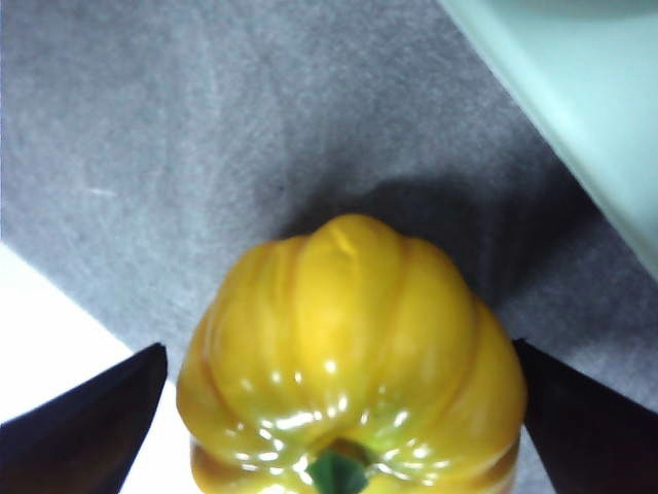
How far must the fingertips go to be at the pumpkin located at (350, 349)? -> 39 millimeters
